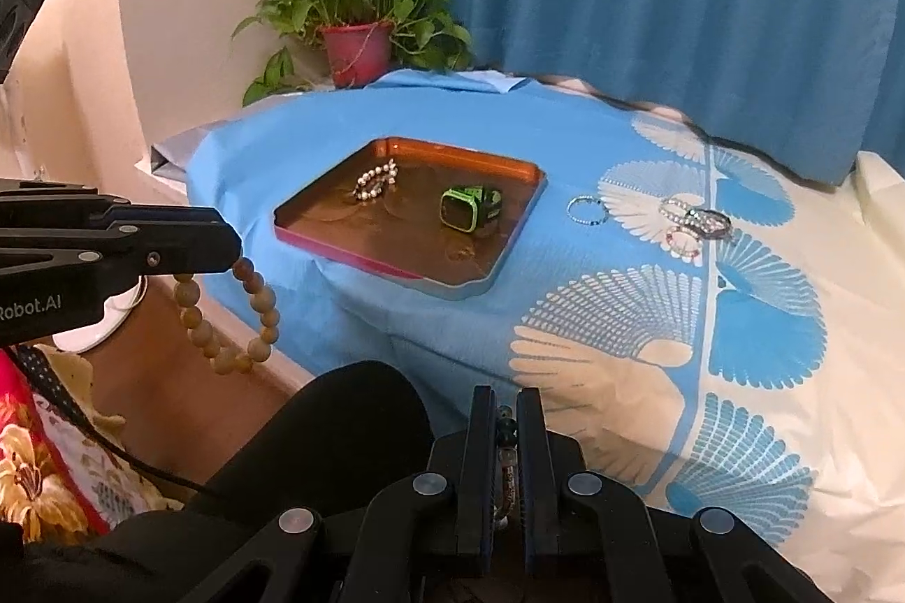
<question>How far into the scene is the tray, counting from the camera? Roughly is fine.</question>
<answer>It's roughly 17 inches from the lens.</answer>
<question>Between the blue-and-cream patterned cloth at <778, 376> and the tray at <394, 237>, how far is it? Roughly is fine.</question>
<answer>Somewhere around 16 inches.</answer>
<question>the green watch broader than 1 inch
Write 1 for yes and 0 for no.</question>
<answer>1</answer>
